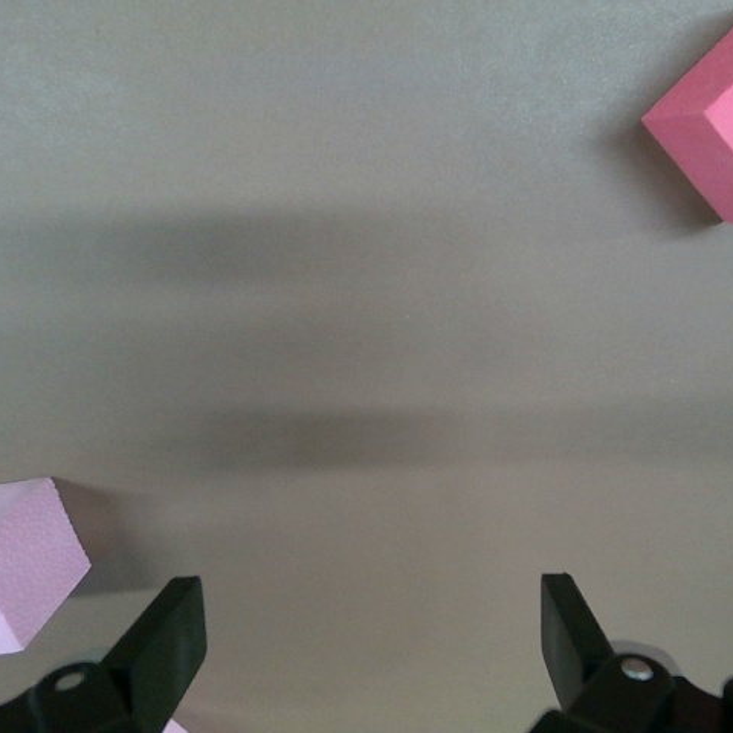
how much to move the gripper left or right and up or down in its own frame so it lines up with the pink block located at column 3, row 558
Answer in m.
You'd move 0.175 metres to the left and 0.039 metres down.

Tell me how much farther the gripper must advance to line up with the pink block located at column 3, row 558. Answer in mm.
Something like 101 millimetres.

